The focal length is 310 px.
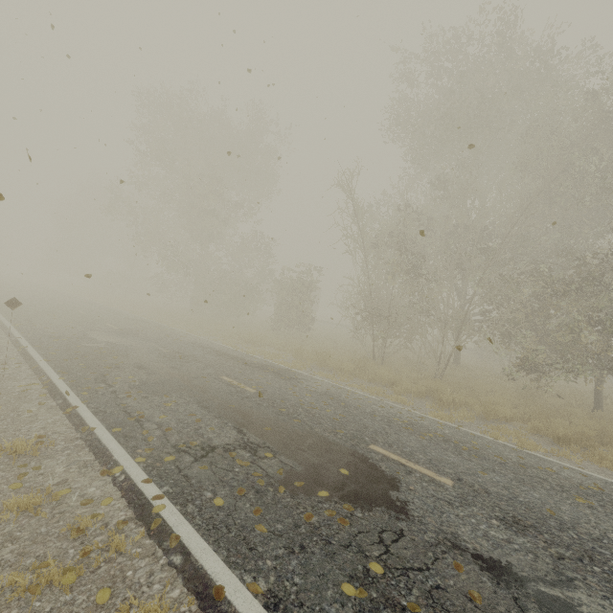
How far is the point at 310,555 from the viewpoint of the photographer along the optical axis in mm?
3260

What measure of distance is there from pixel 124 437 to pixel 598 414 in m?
15.9

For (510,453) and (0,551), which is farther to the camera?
(510,453)

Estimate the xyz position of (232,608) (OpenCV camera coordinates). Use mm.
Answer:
(-644, 2623, 2660)

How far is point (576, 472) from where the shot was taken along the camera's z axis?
641cm

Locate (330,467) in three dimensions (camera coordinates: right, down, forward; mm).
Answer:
(395, 2610, 4957)

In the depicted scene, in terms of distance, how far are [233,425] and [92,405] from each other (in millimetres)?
2890

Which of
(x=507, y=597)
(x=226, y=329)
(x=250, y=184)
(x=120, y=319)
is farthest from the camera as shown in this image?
(x=250, y=184)

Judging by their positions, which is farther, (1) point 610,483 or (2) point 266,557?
(1) point 610,483

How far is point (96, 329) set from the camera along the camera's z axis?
13516 millimetres

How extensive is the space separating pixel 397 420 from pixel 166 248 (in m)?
21.3

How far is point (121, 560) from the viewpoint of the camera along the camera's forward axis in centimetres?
308

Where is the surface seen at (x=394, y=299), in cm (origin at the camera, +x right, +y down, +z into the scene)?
(490, -40, 1714)

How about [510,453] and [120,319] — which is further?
[120,319]

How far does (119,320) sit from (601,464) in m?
20.6

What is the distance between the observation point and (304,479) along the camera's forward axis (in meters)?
4.56

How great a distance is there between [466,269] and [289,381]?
9.92 metres

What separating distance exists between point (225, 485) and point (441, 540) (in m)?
2.81

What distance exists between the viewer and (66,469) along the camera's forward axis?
14.2 feet

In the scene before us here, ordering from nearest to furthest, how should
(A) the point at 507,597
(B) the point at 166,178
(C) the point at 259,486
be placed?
1. (A) the point at 507,597
2. (C) the point at 259,486
3. (B) the point at 166,178

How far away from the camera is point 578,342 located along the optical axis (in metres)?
10.6

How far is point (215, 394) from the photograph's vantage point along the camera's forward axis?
24.9ft

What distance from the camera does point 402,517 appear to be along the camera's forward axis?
400 cm
